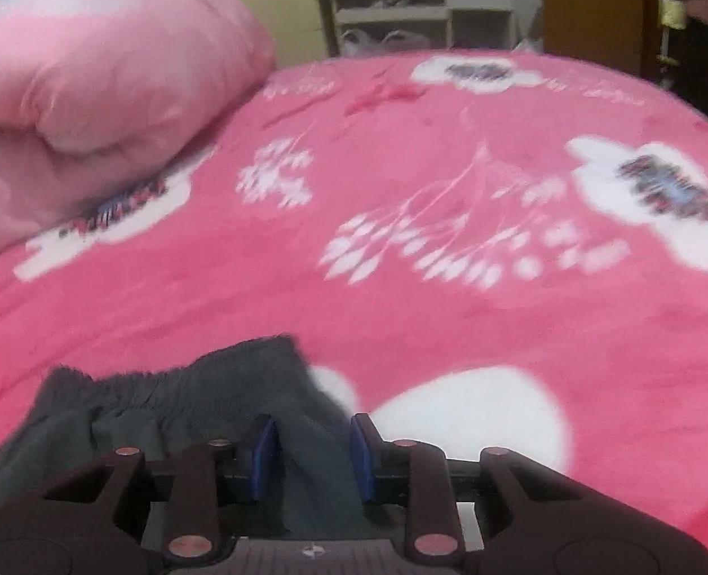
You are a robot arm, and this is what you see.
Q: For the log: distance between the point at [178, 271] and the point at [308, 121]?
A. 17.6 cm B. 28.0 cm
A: B. 28.0 cm
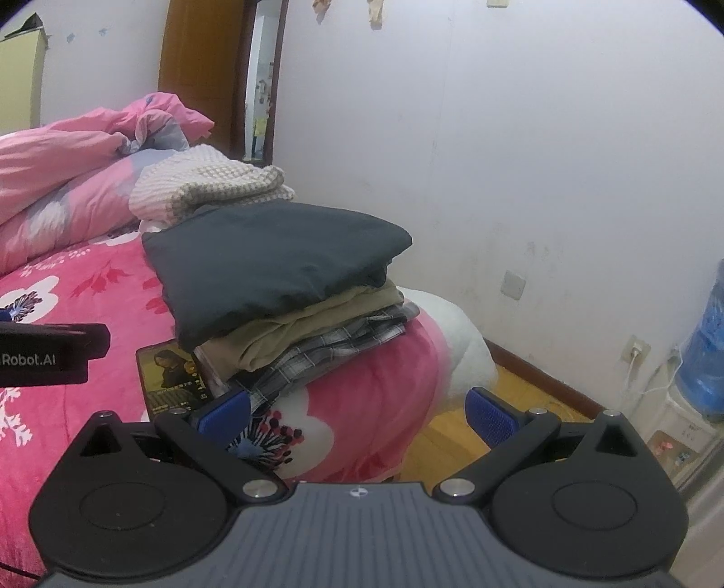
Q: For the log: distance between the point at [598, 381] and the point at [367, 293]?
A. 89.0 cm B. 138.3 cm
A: B. 138.3 cm
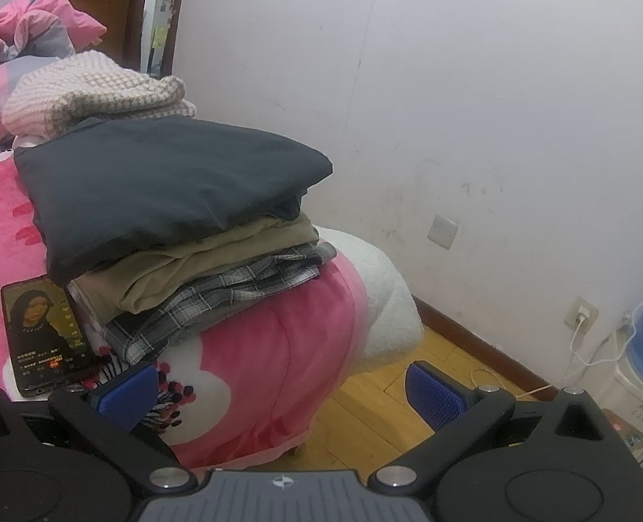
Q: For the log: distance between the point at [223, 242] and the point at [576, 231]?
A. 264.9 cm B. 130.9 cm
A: B. 130.9 cm
